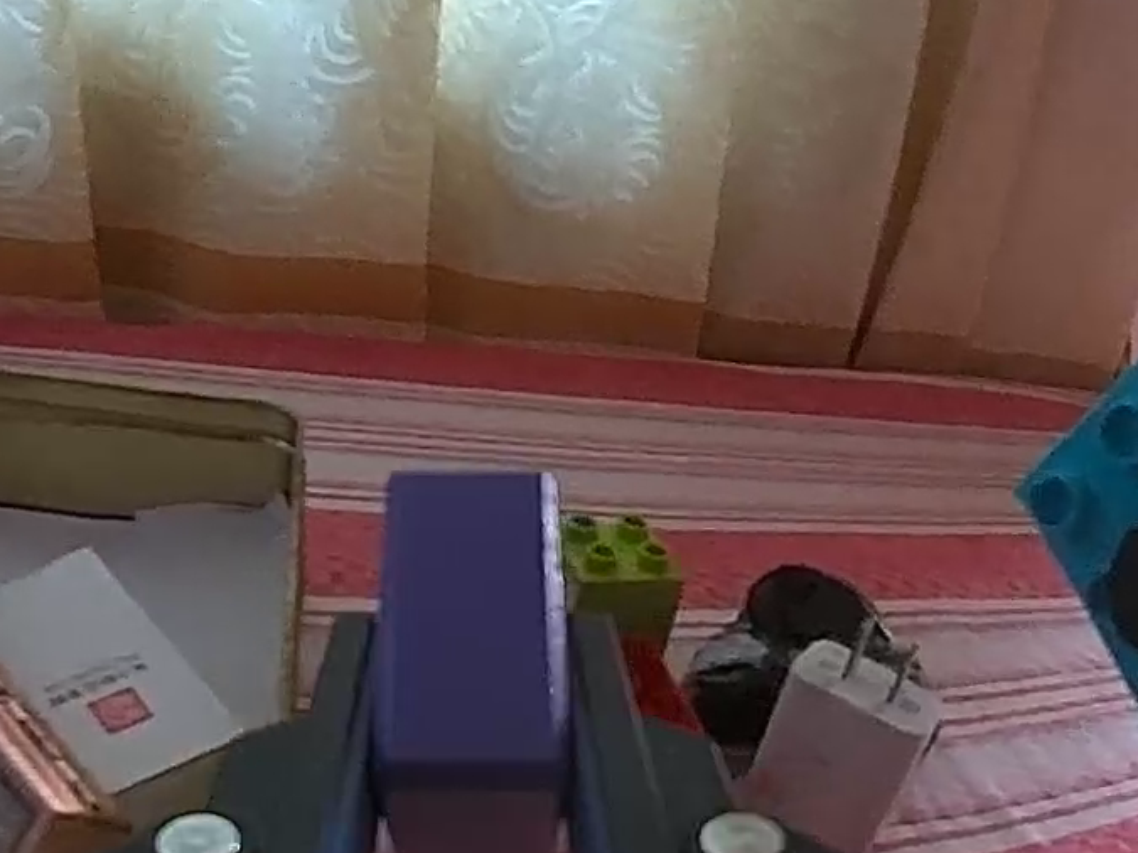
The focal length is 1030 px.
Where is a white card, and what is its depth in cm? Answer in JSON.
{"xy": [96, 666], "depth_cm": 20.4}
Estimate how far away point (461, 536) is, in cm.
11.1
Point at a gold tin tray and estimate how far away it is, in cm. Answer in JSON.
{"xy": [29, 396], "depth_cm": 29.1}
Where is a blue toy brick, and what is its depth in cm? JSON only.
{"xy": [1135, 486], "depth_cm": 11.7}
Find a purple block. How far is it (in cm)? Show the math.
Position in the image: (471, 666)
Endpoints: (371, 673), (565, 673)
Size in pixels = 565 − 371 = 194 px
Real size ≈ 1.9 cm
Distance from the camera = focal length × real size ÷ size in pixels = 1030 × 1.9 ÷ 194 = 10.1 cm
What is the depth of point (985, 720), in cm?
28.3
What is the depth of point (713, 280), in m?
0.548
